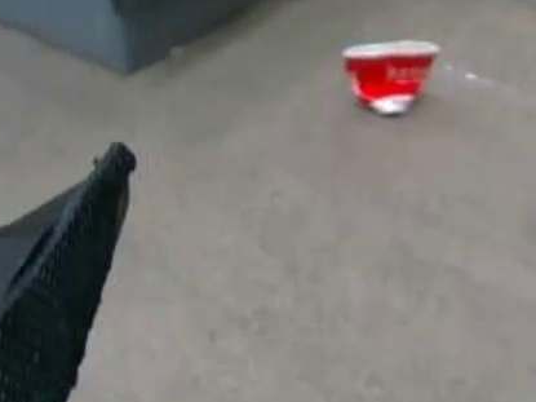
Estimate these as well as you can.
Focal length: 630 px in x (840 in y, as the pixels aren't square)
1. camera to the crushed red cup at (390, 73) distance pls
A: 2151mm
B: 1038mm
B: 1038mm
